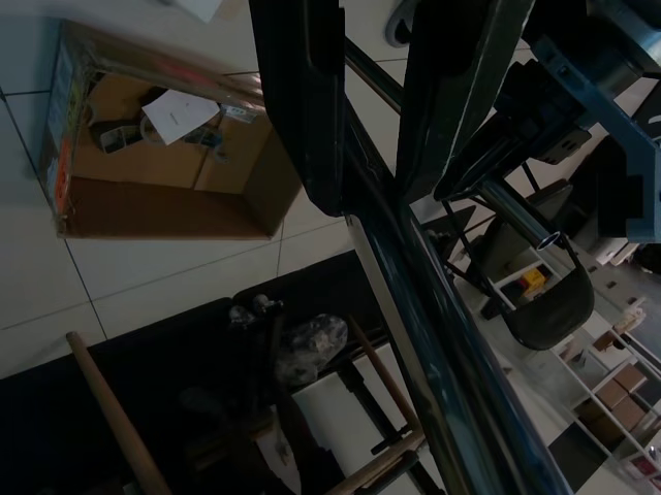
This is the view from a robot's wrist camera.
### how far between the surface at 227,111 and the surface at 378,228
74.5 centimeters

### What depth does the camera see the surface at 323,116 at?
7.1 centimeters

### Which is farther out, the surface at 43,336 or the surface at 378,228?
the surface at 43,336

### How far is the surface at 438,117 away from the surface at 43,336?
108.7 centimeters

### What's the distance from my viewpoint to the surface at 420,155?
7.9 centimeters

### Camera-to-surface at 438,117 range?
7.0 centimeters

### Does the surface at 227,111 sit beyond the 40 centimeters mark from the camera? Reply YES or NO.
YES

